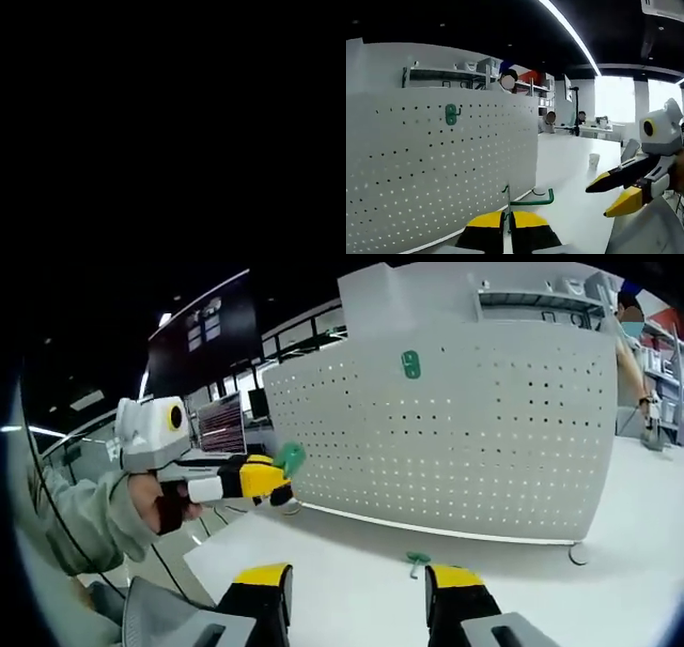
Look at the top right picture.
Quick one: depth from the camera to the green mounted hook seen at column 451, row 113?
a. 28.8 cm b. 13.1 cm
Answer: a. 28.8 cm
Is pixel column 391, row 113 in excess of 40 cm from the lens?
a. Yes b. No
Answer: b. No
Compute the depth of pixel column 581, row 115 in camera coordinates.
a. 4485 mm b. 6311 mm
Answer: a. 4485 mm
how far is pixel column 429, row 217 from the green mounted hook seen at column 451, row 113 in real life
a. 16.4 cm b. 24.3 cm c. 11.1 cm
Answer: b. 24.3 cm
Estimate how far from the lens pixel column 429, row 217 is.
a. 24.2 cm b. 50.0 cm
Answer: a. 24.2 cm
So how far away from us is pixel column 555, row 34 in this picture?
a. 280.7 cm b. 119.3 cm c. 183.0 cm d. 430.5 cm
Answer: a. 280.7 cm
